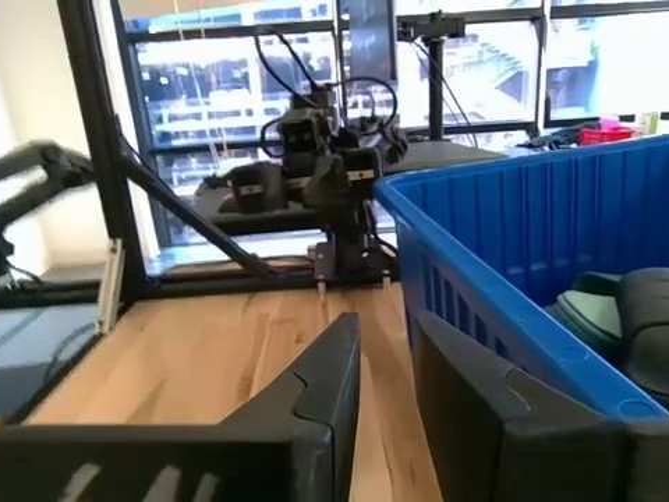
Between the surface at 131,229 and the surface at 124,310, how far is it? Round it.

around 4 in

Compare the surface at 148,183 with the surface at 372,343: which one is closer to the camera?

the surface at 372,343

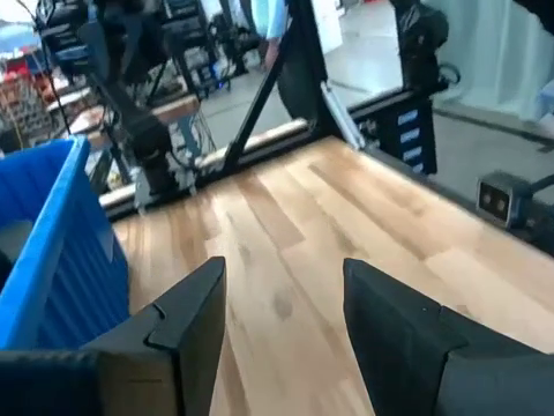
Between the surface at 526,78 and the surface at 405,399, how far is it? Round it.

around 121 in

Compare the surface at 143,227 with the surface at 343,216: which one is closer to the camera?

the surface at 343,216

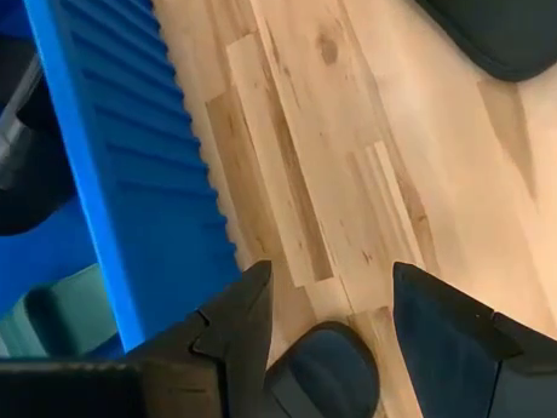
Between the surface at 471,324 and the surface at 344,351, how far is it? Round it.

around 12 in

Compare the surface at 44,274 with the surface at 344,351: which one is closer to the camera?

the surface at 344,351

